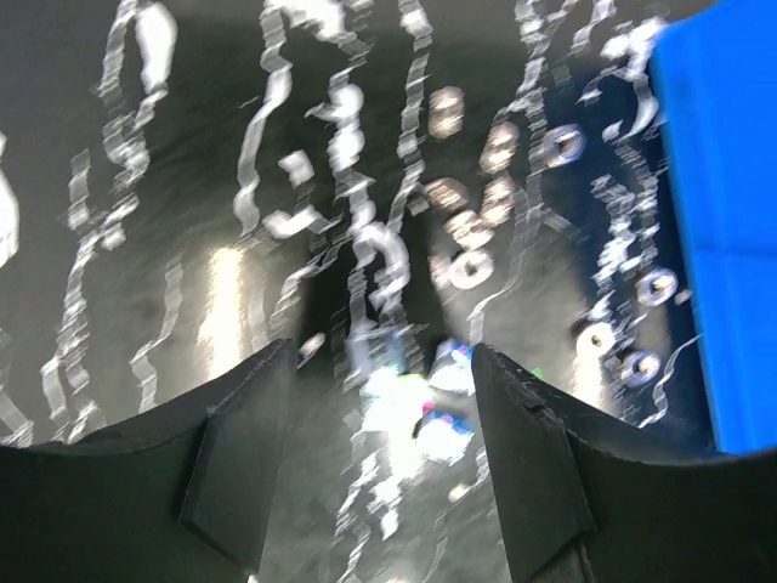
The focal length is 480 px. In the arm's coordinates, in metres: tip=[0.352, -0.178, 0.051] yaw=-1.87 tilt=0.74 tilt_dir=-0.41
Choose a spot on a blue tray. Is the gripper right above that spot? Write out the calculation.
Blue tray: at (713, 63)
Spot straight below the gripper: (374, 331)
Offset right in the picture ≈ 0.109 m
Offset up in the picture ≈ 0.097 m
Picture right, in the arm's axes = (cos(yaw), sin(yaw)) = (cos(-1.87), sin(-1.87)) = (-0.295, -0.956)
Picture up, in the arm's axes = (-sin(yaw), cos(yaw)) = (0.956, -0.295)
Move = offset right · picture right + offset up · picture up = 0.109 · (-0.295, -0.956) + 0.097 · (0.956, -0.295) = (0.061, -0.133) m
Goal = tip + move = (0.352, -0.178) + (0.061, -0.133) = (0.413, -0.311) m
Length of the move = √(0.061² + (-0.133)²) = 0.146 m
Lined up (within 0.02 m)? 0.146 ≥ 0.02, so no
